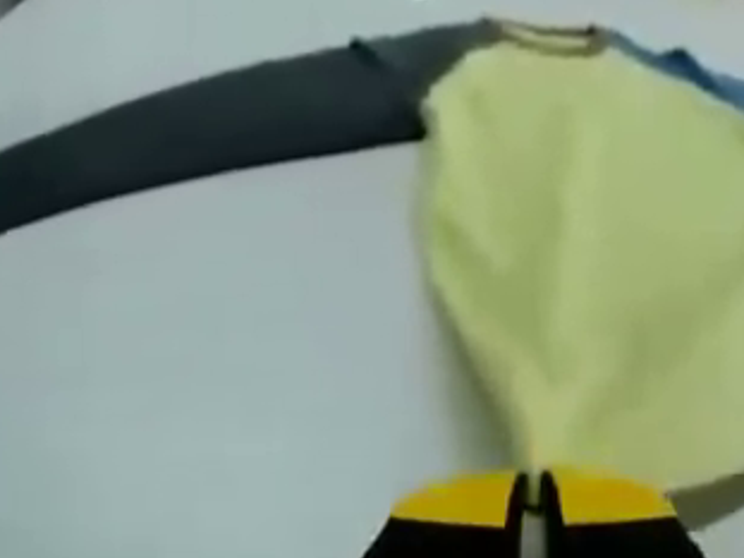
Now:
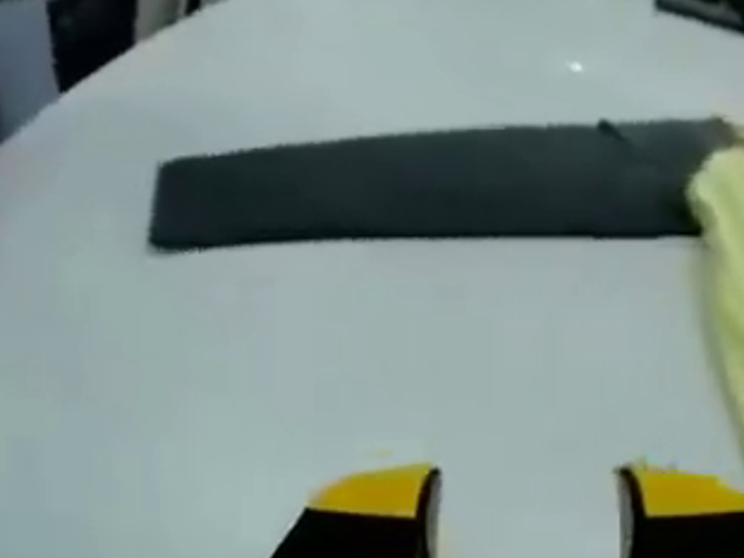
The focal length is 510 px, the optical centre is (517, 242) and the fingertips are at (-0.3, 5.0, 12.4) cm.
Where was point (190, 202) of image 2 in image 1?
out of view
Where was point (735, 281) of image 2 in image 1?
[452, 177]
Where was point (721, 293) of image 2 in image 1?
[436, 191]
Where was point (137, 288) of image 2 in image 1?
out of view
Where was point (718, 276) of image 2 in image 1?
[437, 175]
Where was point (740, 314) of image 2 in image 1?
[453, 209]
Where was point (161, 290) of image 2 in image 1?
out of view
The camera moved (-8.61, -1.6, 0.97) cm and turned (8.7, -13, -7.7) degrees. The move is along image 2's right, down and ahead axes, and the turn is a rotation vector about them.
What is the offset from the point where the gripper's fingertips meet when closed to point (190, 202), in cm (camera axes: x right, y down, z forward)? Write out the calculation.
Match in image 1: out of view, so can't triangulate
Estimated depth ~ 24.1 cm
Right of the camera ~ -18.2 cm
Down from the camera ~ -2.2 cm
From the fingertips = (right, down, depth) - fingertips = (-18.2, -2.2, 24.1) - (-0.3, 5.0, 12.4) = (-17.9, -7.2, 11.7) cm
Would the fingertips close on that exact spot? no
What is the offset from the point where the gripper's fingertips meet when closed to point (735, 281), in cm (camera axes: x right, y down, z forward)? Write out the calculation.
Match in image 1: (452, 177)
Lens distortion: too large to triangulate
Estimated depth ~ 25.8 cm
Right of the camera ~ 11.8 cm
Down from the camera ~ 2.1 cm
From the fingertips = (right, down, depth) - fingertips = (11.8, 2.1, 25.8) - (-0.3, 5.0, 12.4) = (12.1, -2.9, 13.4) cm
Would the fingertips close on that exact spot? no
